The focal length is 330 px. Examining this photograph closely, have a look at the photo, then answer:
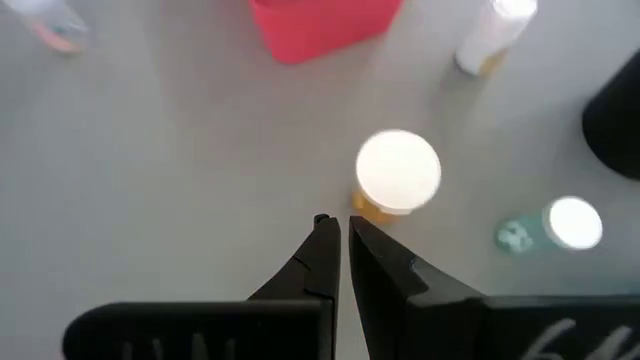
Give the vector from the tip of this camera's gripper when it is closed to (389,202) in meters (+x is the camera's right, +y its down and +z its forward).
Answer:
(0.025, -0.006, 0.056)

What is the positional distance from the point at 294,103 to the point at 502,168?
164 millimetres

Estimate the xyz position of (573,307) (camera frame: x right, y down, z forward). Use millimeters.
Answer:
(28, 14, 36)

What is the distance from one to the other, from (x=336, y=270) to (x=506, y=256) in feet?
0.646

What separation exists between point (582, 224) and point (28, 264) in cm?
33.9

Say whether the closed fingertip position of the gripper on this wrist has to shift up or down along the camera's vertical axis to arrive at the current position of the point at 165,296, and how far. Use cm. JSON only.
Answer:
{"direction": "down", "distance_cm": 5.9}

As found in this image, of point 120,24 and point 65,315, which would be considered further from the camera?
point 120,24

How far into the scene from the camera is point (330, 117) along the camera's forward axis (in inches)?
10.06

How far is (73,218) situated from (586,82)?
405 millimetres

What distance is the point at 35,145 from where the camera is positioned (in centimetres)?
25.2

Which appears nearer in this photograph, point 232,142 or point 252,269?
point 252,269

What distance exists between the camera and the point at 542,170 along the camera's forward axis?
239mm

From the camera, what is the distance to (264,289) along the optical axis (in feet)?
0.206

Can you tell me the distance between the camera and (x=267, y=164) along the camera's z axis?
244 mm

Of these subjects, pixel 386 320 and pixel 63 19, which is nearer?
pixel 386 320

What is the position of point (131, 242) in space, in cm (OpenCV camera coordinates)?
(-13.0, 4.5, 22.8)

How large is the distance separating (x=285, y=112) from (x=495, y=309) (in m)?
0.235

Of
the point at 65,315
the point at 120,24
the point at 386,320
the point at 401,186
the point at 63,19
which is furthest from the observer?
the point at 120,24

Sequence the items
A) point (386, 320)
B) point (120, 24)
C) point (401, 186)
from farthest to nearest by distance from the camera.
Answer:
point (120, 24)
point (401, 186)
point (386, 320)

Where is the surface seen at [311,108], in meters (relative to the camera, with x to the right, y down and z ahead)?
(-0.005, -0.055, 0.258)

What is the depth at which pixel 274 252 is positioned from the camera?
22.4cm

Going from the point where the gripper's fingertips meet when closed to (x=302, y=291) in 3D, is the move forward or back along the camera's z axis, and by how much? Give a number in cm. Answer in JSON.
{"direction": "back", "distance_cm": 4.8}

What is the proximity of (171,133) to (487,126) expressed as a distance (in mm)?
243

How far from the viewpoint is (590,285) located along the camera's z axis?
0.214 meters

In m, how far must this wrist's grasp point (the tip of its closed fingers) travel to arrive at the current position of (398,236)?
0.127

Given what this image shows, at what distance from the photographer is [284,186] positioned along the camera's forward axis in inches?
9.39

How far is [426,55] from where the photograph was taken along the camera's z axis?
0.892 feet
